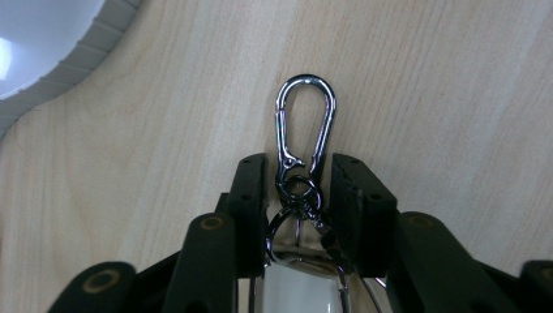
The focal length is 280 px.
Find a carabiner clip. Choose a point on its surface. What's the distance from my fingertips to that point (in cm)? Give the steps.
Where the fingertips would meet: pixel (300, 175), depth: about 11.4 cm
Carabiner clip: pixel (291, 162), depth: about 10.2 cm
Ahead = object depth - fingertip depth = 10.2 - 11.4 = -1.2 cm
Right of the fingertips: about -0.4 cm
Down from the fingertips: about -0.5 cm
Total distance = sqrt(ahead^2 + right^2 + down^2) = sqrt((-1.2)^2 + (-0.4)^2 + (-0.5)^2) = 1.4 cm
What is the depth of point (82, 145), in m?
0.12
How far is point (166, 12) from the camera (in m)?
0.11
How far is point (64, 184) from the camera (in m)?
0.12
